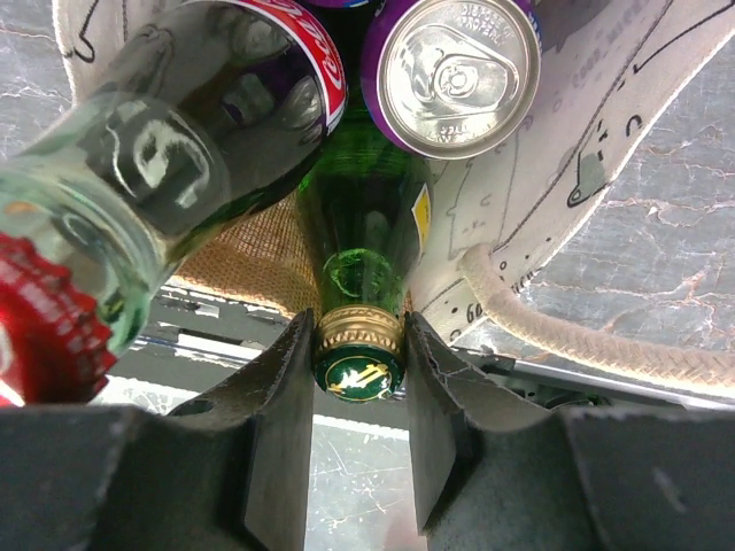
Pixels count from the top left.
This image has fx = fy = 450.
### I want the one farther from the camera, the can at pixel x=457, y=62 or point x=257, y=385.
The can at pixel x=457, y=62

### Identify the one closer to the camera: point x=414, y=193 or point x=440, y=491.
Point x=440, y=491

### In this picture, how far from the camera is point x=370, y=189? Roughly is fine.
0.17 m

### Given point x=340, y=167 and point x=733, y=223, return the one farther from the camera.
Point x=733, y=223

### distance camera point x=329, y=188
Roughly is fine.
0.17 m

